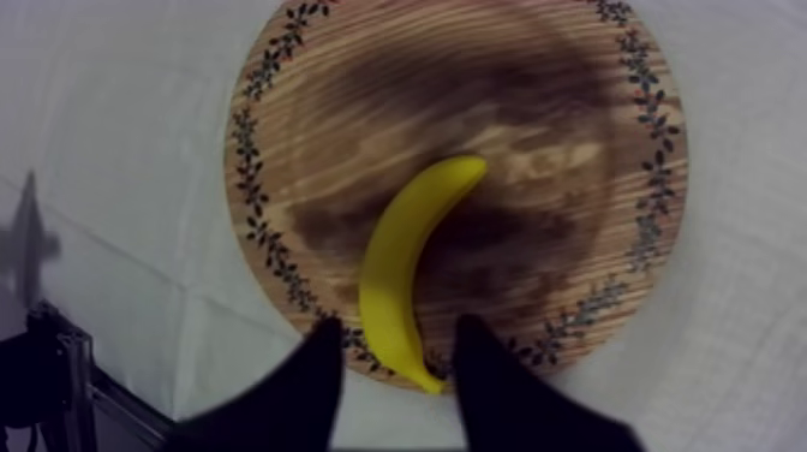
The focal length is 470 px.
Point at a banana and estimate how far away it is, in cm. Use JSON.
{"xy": [441, 185], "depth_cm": 26.2}
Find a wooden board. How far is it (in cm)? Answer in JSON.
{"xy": [388, 85], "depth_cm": 28.9}
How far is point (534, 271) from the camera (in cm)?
28.1
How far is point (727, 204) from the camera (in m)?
0.255
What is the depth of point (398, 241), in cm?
26.5
